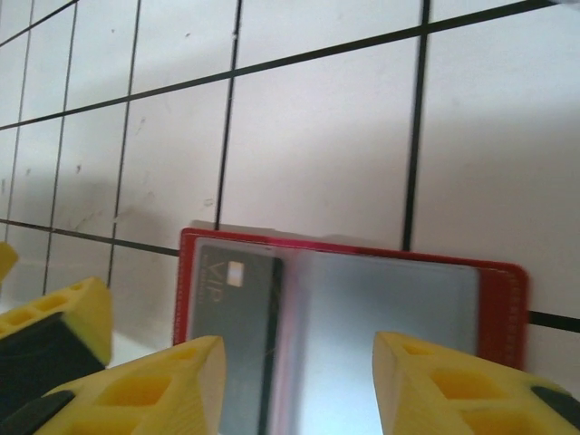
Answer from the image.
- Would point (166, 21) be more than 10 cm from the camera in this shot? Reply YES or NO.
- YES.
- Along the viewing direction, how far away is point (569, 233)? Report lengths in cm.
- 11 cm.
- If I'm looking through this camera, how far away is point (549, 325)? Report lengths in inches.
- 4 in.
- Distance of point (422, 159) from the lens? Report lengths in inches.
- 5 in.
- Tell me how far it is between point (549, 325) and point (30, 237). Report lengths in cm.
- 39 cm.
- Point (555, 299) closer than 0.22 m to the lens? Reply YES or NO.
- YES.
